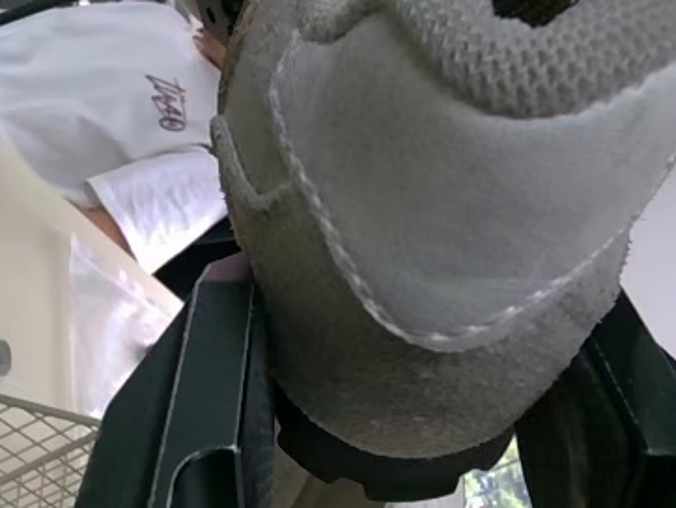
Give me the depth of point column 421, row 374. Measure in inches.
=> Around 2.6 in.
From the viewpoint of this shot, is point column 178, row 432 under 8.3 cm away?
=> Yes.
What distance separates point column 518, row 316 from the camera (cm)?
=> Around 6.3 cm.
